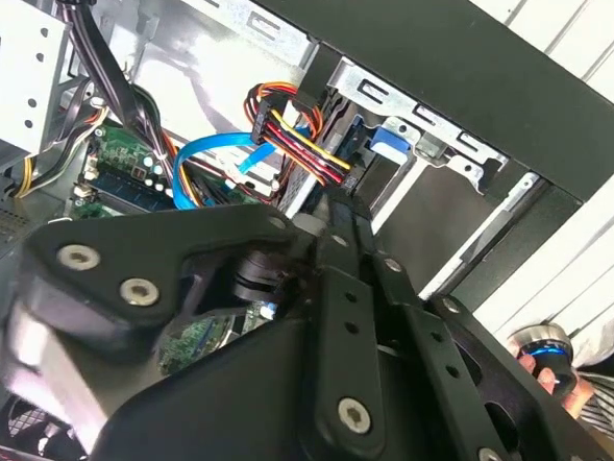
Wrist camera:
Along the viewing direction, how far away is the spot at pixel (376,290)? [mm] 117 millimetres from the camera.
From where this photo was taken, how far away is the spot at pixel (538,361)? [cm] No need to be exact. Maybe 42 centimetres.
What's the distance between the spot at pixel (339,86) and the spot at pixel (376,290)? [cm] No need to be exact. Best guess: 8 centimetres.
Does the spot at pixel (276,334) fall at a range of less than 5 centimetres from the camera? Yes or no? No.
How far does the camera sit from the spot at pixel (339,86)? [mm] Estimated at 160 millimetres.
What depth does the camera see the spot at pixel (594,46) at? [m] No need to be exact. I'd estimate 0.31 metres.
